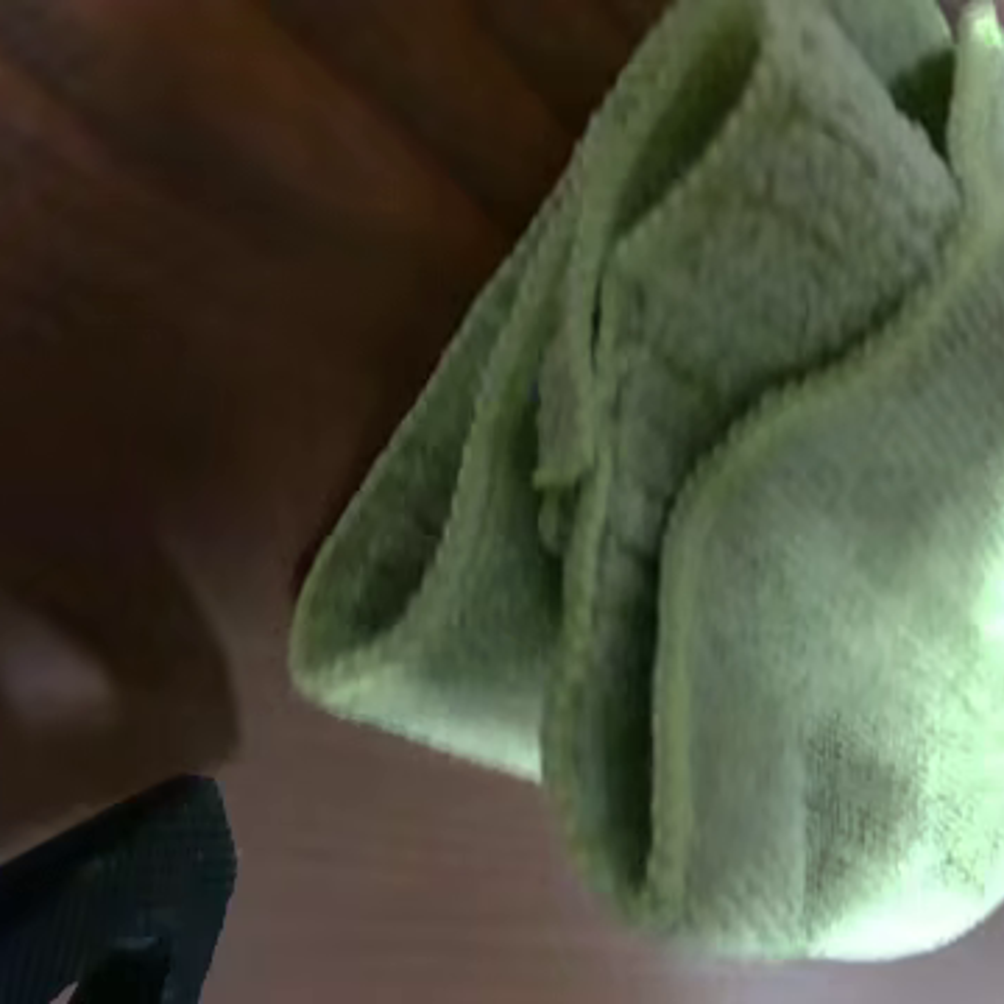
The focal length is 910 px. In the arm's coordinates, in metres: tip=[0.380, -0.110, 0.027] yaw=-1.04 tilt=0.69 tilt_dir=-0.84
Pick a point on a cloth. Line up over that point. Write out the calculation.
Cloth: pixel (785, 556)
Where the gripper would land: (628, 822)
Offset right in the image ≈ 0.025 m
Offset up in the image ≈ 0.023 m
Image right, in the arm's axes = (cos(yaw), sin(yaw)) = (cos(-1.04), sin(-1.04)) = (0.506, -0.862)
Image up, in the arm's axes = (-sin(yaw), cos(yaw)) = (0.862, 0.506)
Move = offset right × image right + offset up × image up = 0.025 × (0.506, -0.862) + 0.023 × (0.862, 0.506) = (0.032, -0.010) m
New position = tip + move = (0.380, -0.110) + (0.032, -0.010) = (0.412, -0.120) m
Length of the move = √(0.032² + (-0.010)²) = 0.034 m
Lined up before moving (within 0.02 m)? 0.034 ≥ 0.02, so no
